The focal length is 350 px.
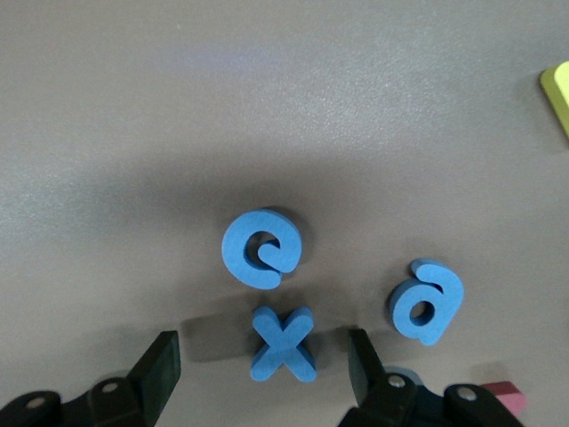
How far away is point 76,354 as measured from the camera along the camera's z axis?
156 mm

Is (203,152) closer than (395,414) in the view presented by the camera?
No

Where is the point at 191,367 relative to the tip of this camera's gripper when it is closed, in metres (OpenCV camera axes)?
(-0.032, 0.010, -0.008)

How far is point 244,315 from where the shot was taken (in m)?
0.150

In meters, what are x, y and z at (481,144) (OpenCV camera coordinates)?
(0.077, -0.028, 0.134)

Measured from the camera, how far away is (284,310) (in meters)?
0.149

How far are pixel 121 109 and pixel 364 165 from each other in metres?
0.100

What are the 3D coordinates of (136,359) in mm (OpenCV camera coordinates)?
(-68, 66, 156)

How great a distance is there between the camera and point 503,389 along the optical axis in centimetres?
14.8

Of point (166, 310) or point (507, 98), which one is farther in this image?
point (166, 310)

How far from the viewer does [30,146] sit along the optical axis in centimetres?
14.0

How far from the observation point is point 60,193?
0.470ft

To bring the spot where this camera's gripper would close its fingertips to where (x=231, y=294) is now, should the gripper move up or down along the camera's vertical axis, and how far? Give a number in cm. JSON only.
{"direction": "up", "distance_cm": 2.5}

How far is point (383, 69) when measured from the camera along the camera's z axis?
0.428ft

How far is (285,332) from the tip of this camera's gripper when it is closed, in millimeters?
25

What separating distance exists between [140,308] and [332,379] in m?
0.091

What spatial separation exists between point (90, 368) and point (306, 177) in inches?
5.20

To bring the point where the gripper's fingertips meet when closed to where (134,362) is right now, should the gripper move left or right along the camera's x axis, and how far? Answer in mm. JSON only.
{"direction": "left", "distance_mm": 59}

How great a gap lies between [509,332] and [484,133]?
86 mm

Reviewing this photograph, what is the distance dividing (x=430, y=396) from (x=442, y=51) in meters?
0.122

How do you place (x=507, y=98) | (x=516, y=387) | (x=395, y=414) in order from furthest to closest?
(x=516, y=387)
(x=507, y=98)
(x=395, y=414)

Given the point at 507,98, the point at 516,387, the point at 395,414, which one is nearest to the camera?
the point at 395,414

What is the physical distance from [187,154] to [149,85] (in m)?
0.030

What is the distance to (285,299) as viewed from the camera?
0.487 feet

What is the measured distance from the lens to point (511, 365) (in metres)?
0.150

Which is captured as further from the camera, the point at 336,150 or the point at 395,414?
the point at 336,150

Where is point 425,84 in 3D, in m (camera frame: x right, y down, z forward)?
(0.053, -0.050, 0.131)
